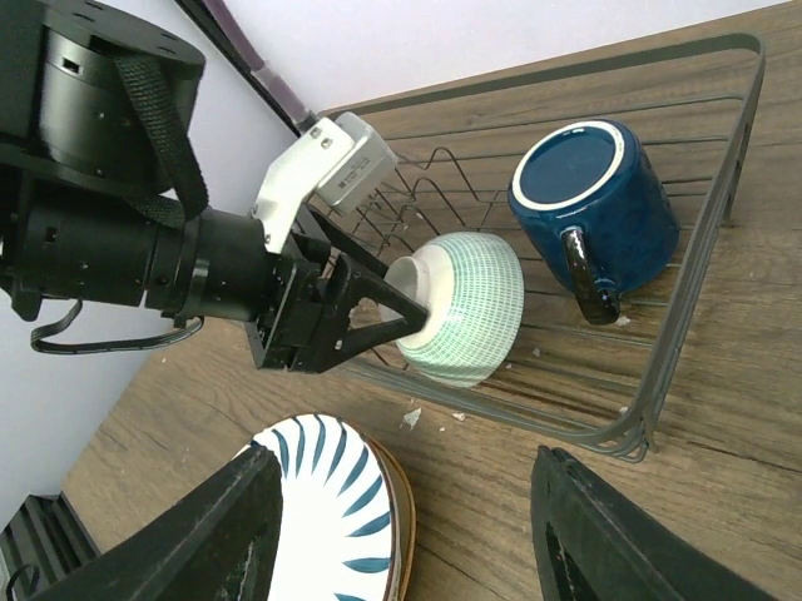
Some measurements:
[request] Someone facing the camera is told to glance toward the rack at pixel [578, 382]. With 12 o'clock straight ahead, should they glance nearer 9 o'clock or 3 o'clock?
[reply] 9 o'clock.
[request] Starting from the centre of the picture, which direction leads toward the rack at pixel [578, 382], left or right?
[reply] Right.
